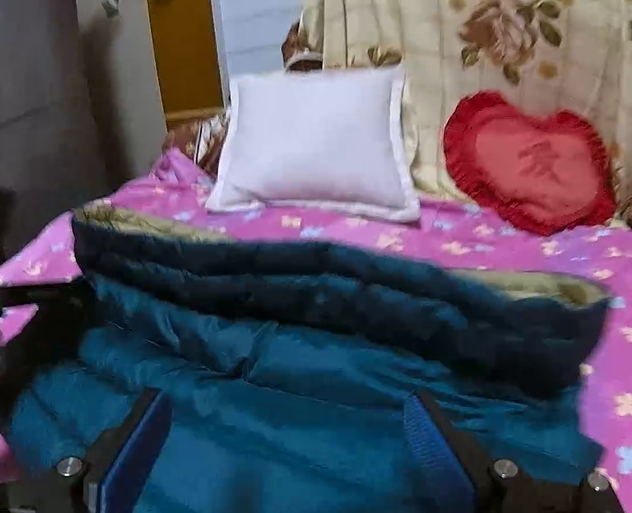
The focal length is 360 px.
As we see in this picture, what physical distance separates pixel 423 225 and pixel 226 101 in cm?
88.2

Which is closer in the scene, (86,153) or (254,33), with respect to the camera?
(254,33)

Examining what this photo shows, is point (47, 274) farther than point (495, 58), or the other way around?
point (495, 58)

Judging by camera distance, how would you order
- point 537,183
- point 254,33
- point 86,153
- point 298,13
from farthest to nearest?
point 86,153, point 254,33, point 298,13, point 537,183

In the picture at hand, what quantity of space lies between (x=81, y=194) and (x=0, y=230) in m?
1.279

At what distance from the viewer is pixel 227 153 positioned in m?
0.754

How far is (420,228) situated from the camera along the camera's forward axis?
656 millimetres

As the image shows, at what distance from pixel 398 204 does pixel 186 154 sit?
1.950ft

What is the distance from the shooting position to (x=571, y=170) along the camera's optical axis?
65.3cm

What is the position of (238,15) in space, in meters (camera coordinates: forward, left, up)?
(0.997, 0.239, 0.839)

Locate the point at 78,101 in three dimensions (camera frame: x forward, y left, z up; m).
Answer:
(1.079, 0.908, 0.649)

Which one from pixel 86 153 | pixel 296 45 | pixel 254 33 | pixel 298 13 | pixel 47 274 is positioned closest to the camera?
pixel 47 274

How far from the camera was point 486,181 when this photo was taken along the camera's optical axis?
29.11 inches

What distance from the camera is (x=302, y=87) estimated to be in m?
0.748

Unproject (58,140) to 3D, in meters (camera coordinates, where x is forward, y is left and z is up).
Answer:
(1.058, 0.966, 0.484)

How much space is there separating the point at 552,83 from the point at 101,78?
1.853 meters

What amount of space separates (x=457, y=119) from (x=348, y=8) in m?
0.374

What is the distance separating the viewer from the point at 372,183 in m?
0.677

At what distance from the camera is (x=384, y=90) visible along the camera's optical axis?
741 mm

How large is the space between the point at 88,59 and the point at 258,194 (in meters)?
1.522

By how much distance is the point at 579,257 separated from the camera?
541mm

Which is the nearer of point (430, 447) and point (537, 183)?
point (430, 447)

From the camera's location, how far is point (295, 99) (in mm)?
735
